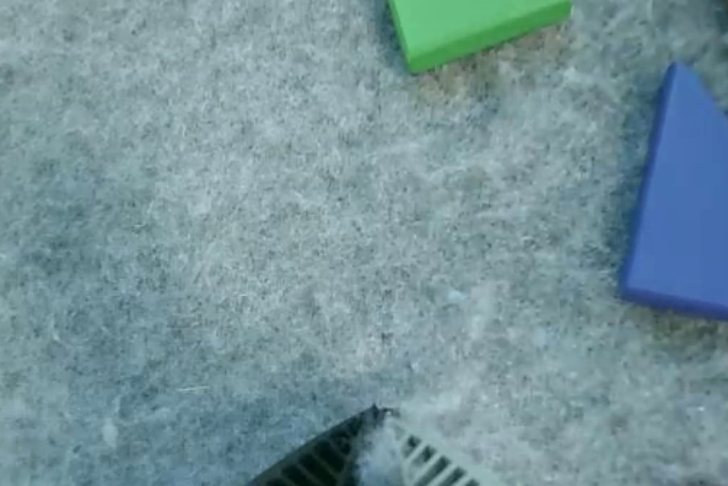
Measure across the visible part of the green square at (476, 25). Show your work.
Physical span ~ 3.2 cm
Edge pixels: (393, 25), (550, 25)
Apparent span = 550 - 393 = 157 px
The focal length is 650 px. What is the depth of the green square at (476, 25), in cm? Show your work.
Distance = focal length * physical span / apparent span = 650 * 3.2 / 157 = 13.2 cm
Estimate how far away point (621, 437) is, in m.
0.13
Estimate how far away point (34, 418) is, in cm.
14.9
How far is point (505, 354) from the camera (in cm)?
13.2
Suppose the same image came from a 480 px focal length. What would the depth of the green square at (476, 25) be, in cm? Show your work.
Distance = focal length * physical span / apparent span = 480 * 3.2 / 157 = 9.8 cm
